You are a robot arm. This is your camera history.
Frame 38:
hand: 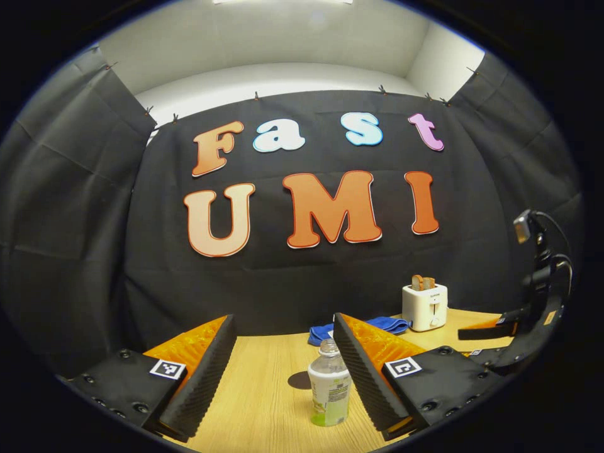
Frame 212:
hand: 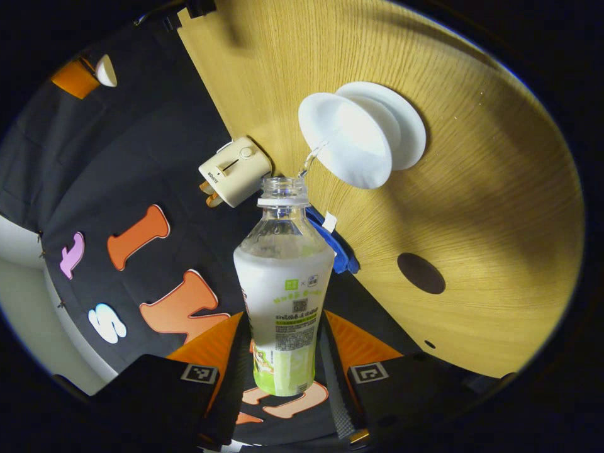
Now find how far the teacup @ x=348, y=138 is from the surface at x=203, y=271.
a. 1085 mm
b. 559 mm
b. 559 mm
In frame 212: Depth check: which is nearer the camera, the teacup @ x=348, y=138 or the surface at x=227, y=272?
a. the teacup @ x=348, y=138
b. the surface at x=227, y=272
a. the teacup @ x=348, y=138
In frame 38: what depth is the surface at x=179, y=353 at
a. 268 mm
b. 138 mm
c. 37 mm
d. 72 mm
d. 72 mm
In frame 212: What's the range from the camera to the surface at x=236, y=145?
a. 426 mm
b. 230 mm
a. 426 mm
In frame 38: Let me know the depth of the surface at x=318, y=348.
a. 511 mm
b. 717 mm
a. 511 mm
